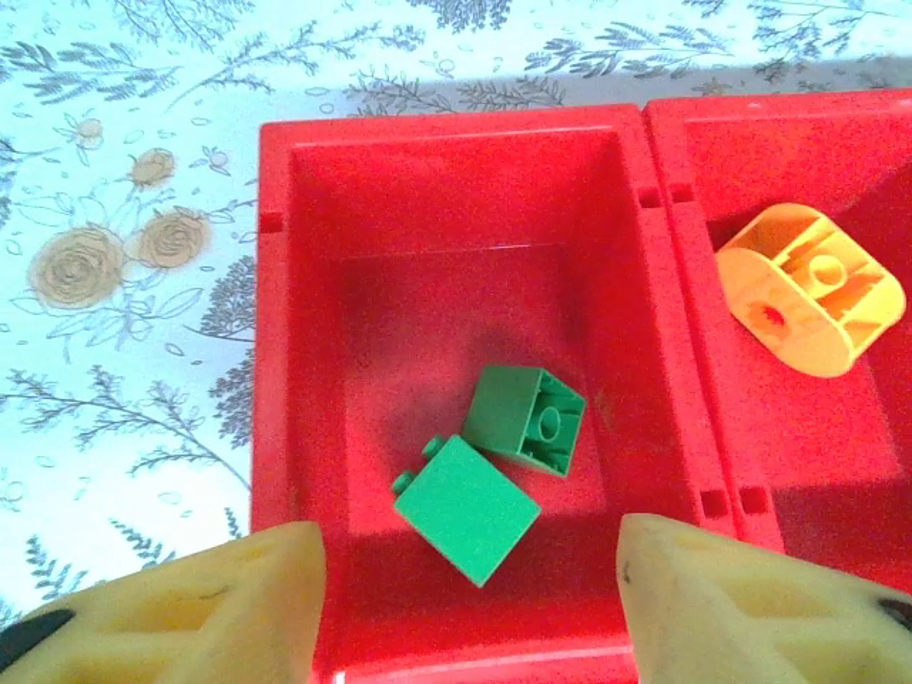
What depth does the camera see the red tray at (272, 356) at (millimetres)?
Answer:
Roughly 148 mm
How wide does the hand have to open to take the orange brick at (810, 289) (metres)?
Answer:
Roughly 0.06 m
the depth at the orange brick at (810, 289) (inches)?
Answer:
Roughly 8 in
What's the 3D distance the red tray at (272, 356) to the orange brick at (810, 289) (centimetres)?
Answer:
Roughly 19 cm
